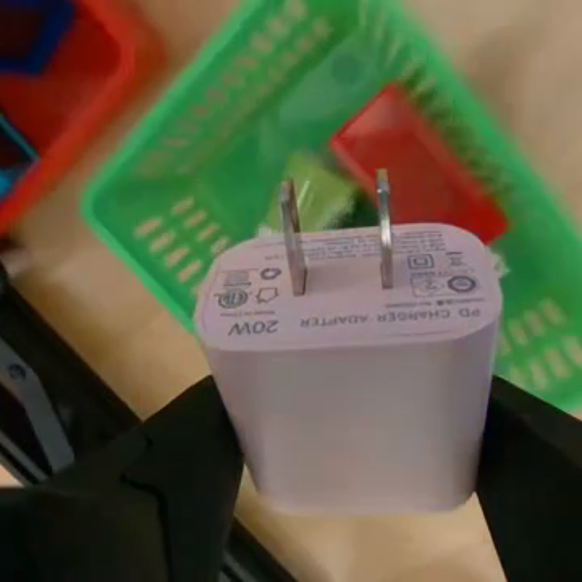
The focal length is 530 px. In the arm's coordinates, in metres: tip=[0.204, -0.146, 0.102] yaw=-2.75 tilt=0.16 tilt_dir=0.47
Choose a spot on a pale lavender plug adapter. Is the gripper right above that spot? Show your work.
Pale lavender plug adapter: pixel (346, 364)
Where the gripper would land: (350, 387)
Gap right in the image ≈ 0.001 m
Gap up in the image ≈ 0.023 m
Image right, in the arm's axes = (cos(yaw), sin(yaw)) = (cos(-2.75), sin(-2.75)) = (-0.924, -0.382)
Image up, in the arm's axes = (-sin(yaw), cos(yaw)) = (0.382, -0.924)
Move = gap right × image right + gap up × image up = 0.001 × (-0.924, -0.382) + 0.023 × (0.382, -0.924) = (0.008, -0.022) m
Target = tip + move = (0.204, -0.146) + (0.008, -0.022) = (0.212, -0.168) m
Length of the move = √(0.008² + (-0.022)²) = 0.023 m
Lined up (within 0.02 m)? 0.023 ≥ 0.02, so no
